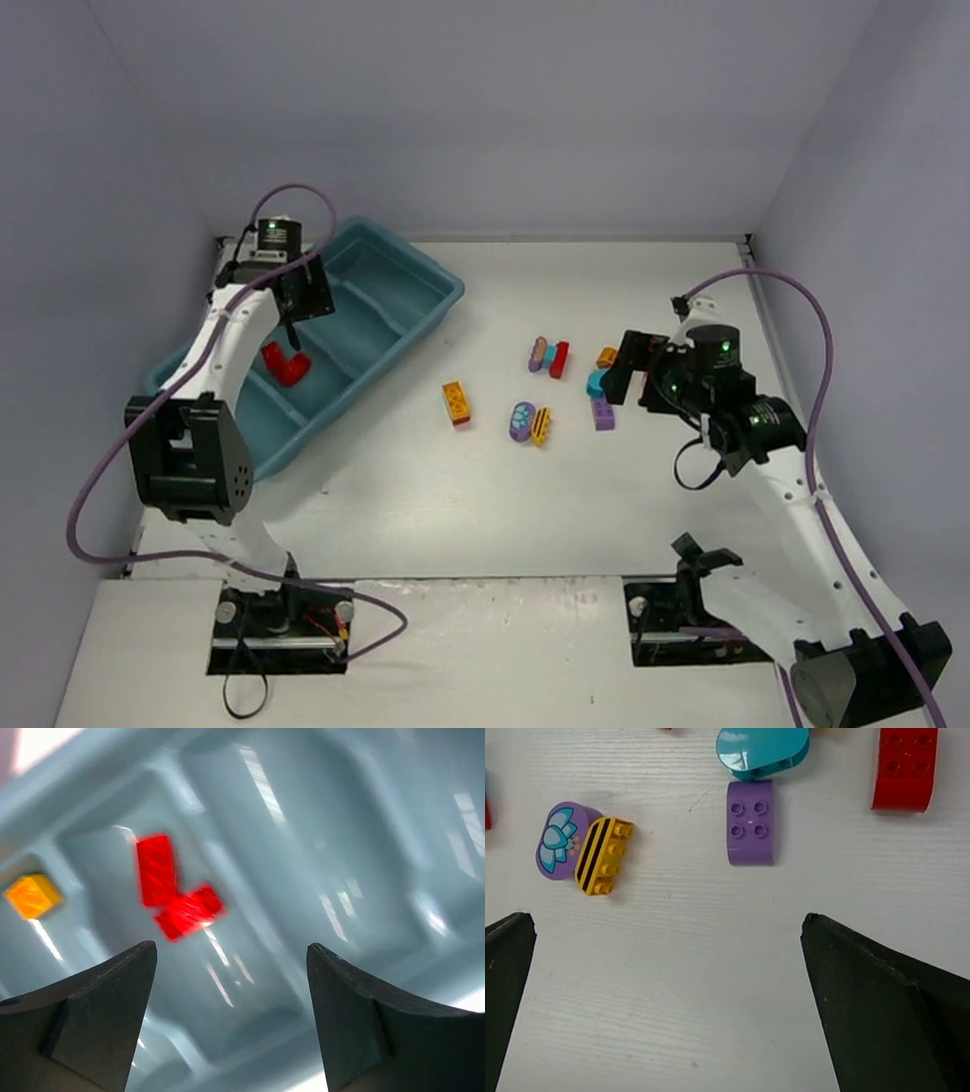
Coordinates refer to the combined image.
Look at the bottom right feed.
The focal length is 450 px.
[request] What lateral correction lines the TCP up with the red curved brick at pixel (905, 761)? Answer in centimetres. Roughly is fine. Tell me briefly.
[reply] Something like 14 cm to the right.
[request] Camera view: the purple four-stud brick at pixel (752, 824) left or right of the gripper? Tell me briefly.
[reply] The purple four-stud brick at pixel (752, 824)? right.
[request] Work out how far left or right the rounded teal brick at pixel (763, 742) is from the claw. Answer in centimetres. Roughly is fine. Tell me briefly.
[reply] About 6 cm to the right.
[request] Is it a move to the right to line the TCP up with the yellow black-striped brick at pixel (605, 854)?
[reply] No
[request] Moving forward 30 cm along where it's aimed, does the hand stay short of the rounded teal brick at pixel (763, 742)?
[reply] No
